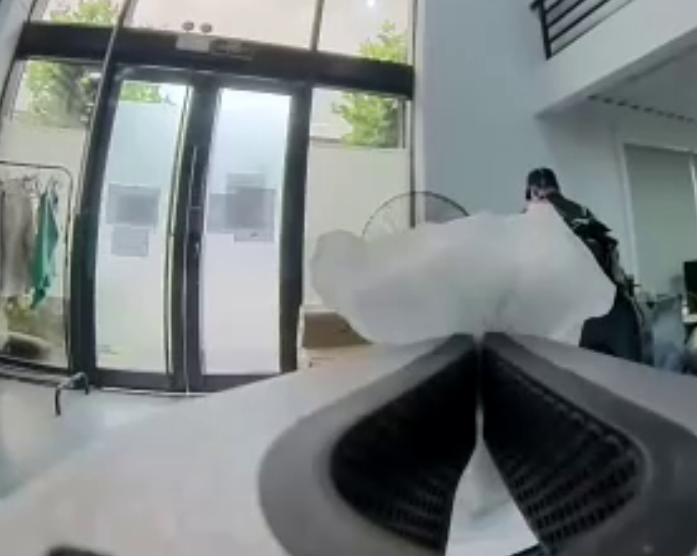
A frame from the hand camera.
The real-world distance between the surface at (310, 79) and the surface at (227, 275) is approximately 1.72m.
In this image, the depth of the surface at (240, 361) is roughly 3.15m.
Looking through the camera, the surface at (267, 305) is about 3.14m away.
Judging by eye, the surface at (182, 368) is 3.07m from the camera.
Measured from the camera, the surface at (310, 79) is 3.00m away.
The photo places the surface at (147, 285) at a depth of 2.98m.
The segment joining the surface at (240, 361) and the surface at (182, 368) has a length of 0.44m.
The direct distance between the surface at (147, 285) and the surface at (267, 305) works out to 0.92m.
